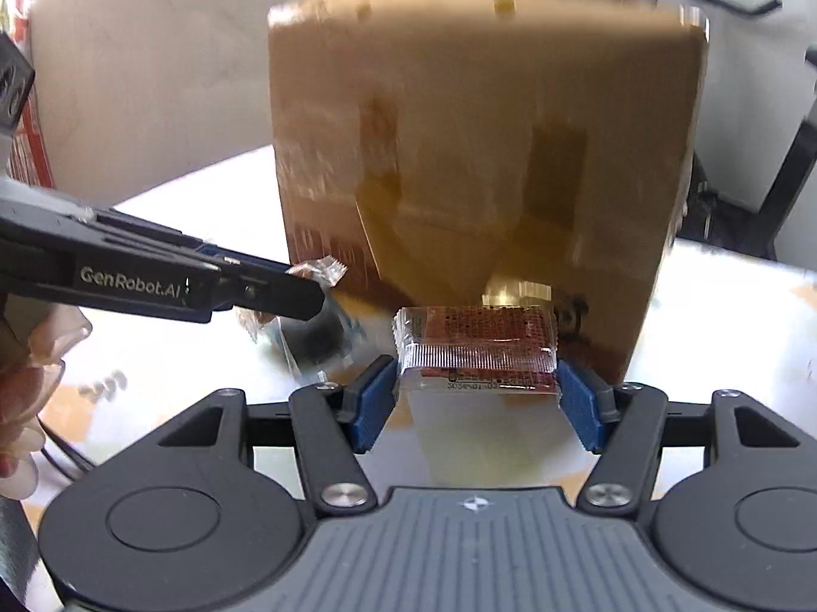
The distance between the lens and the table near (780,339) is 0.310 m.
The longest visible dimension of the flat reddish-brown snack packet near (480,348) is 0.052 m.
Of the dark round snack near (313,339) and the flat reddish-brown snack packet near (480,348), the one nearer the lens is the flat reddish-brown snack packet.
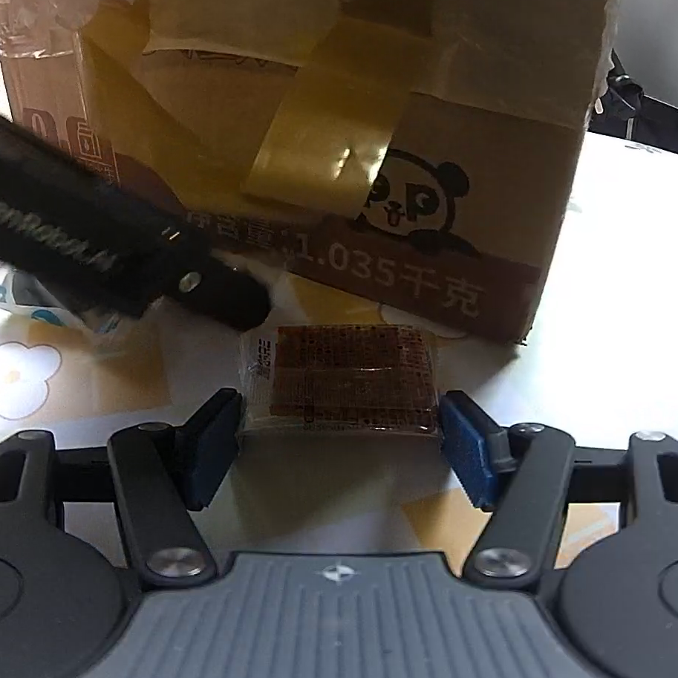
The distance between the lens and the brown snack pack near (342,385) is 0.143 m.
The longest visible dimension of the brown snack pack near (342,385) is 0.052 m.
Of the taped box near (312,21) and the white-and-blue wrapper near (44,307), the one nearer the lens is the taped box.
